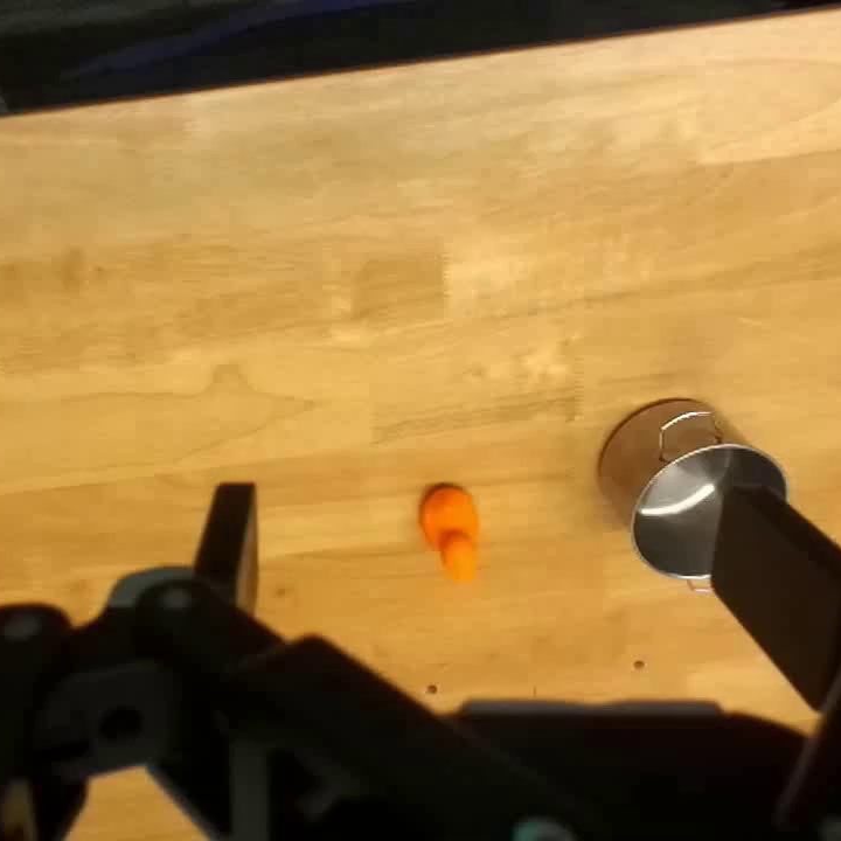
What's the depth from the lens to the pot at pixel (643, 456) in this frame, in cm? 53.1 cm
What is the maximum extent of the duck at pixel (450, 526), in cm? 6.0 cm
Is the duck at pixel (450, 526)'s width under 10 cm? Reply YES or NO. YES
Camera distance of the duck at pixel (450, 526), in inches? 21.9 in
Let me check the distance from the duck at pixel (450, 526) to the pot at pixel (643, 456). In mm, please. 127 mm
